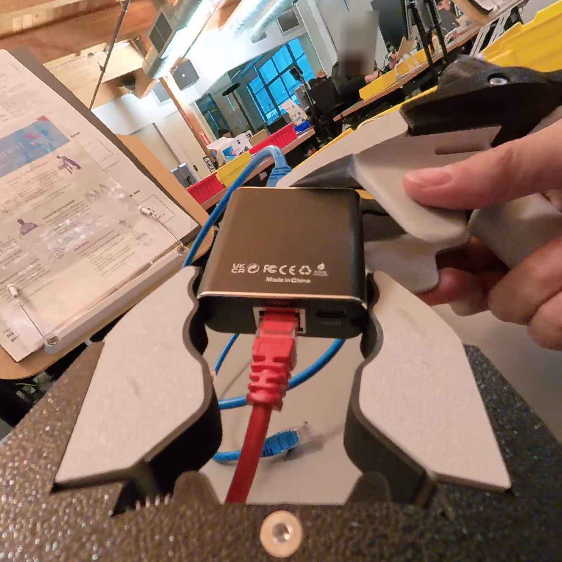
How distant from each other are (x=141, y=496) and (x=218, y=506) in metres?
0.020

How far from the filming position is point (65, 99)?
1.792 ft

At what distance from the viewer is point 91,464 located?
60 mm

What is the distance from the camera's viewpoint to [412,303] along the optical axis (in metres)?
0.104

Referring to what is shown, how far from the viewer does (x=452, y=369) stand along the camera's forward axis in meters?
0.080

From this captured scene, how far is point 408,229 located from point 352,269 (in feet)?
0.097

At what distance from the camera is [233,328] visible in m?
0.117

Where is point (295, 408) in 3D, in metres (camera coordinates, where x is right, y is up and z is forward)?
(0.011, -0.096, 0.250)

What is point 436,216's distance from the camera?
0.121 metres

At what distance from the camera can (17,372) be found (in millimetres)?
395

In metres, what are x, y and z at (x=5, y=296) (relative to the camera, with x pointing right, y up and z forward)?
(-0.334, -0.021, 0.418)

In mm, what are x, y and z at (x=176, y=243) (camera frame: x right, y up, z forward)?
(-148, 50, 492)

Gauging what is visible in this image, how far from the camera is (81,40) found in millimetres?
4900

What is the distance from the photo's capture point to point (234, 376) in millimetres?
333
